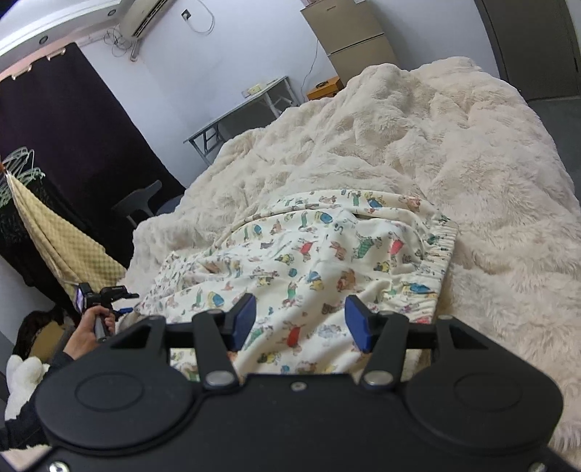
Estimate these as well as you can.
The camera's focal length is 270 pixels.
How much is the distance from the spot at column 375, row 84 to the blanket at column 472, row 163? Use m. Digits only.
0.3
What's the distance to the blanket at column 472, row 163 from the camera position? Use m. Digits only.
0.3
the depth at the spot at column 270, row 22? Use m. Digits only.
1.6
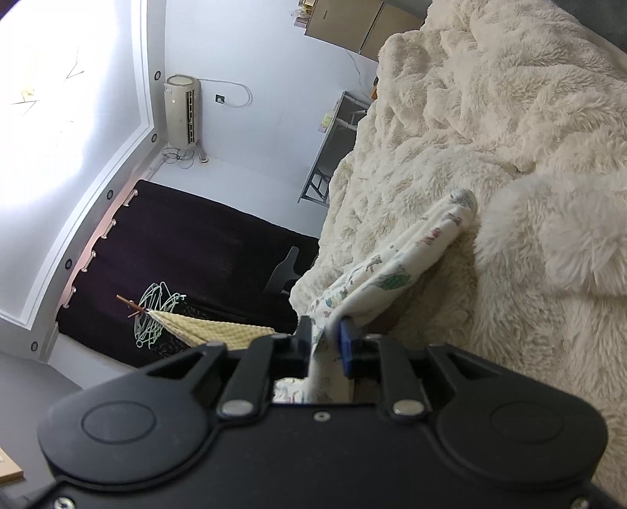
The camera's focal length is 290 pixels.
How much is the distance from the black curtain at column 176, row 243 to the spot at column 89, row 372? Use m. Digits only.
1.5
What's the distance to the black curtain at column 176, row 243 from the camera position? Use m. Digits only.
2.4
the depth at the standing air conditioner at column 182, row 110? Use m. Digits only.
2.4
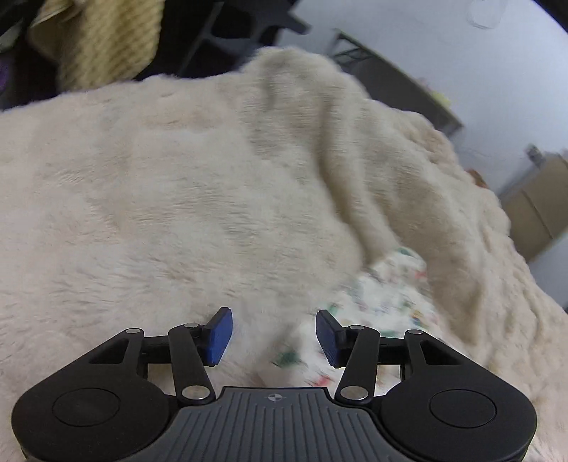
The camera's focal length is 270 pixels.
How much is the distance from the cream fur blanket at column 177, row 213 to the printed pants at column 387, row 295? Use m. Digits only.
0.2
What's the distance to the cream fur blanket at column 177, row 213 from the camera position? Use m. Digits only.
0.2
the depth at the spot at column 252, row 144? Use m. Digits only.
0.3
